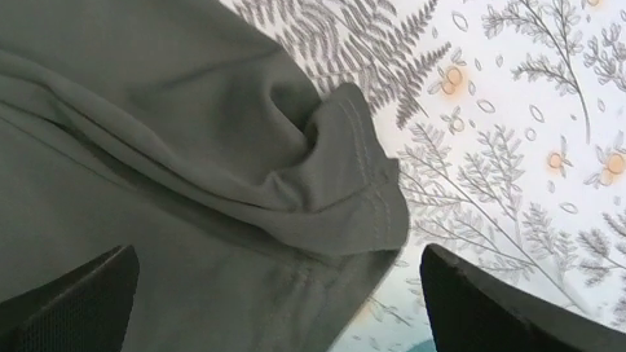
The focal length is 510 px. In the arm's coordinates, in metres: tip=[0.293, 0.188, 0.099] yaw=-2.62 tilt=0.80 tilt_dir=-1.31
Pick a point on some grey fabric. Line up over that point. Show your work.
Grey fabric: pixel (70, 106)
Where the gripper would land: (231, 212)
Gap right in the image ≈ -0.068 m
Gap up in the image ≈ 0.047 m
Image right, in the arm's axes = (cos(yaw), sin(yaw)) = (cos(-2.62), sin(-2.62)) = (-0.867, -0.498)
Image up, in the arm's axes = (-sin(yaw), cos(yaw)) = (0.498, -0.867)
Move = gap right · image right + gap up · image up = -0.068 · (-0.867, -0.498) + 0.047 · (0.498, -0.867) = (0.082, -0.007) m
New position = tip + move = (0.293, 0.188) + (0.082, -0.007) = (0.375, 0.181) m
Distance to move = √(0.082² + (-0.007)²) = 0.082 m
Lined up to begin with (within 0.02 m)? 0.082 ≥ 0.02, so no
